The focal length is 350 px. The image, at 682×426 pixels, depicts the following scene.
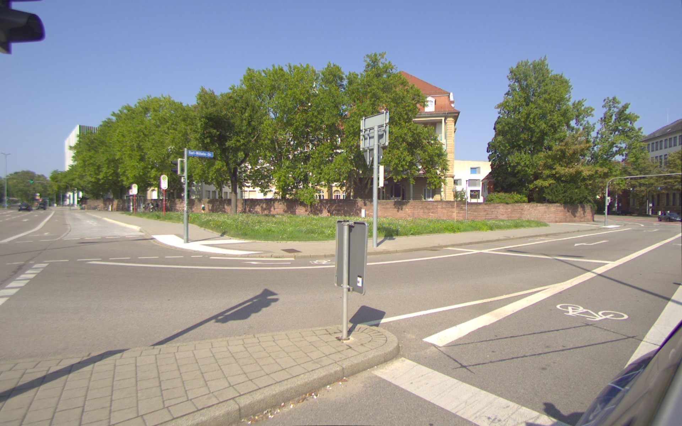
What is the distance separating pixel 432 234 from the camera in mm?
19448

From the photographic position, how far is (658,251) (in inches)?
515

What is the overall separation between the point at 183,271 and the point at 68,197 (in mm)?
89958

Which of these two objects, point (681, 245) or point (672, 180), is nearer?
point (681, 245)

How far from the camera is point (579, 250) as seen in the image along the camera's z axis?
13432 mm

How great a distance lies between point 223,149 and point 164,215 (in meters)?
7.08

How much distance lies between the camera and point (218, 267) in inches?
347

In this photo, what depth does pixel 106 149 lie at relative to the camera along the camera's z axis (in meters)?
53.8

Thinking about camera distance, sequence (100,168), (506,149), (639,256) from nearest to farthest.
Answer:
(639,256)
(100,168)
(506,149)

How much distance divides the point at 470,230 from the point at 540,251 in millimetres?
9262

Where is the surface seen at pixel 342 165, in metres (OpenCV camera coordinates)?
(0.69, -4.55, 38.30)

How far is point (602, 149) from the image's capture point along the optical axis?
45.3m

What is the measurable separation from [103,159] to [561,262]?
200ft

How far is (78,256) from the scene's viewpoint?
9647 mm

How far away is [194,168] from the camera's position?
45843 mm

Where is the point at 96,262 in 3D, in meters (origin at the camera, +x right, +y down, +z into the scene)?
(-6.02, 1.29, 8.83)

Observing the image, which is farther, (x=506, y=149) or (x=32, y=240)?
(x=506, y=149)

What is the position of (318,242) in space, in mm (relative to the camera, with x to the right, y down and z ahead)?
(-715, 1319, 14238)

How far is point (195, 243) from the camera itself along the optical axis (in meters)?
13.1

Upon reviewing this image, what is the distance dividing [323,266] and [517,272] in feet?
16.0

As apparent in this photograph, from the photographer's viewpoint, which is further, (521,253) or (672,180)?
(672,180)

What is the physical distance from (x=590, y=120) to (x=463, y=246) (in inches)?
1590

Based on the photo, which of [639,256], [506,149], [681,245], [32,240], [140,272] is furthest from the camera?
[506,149]
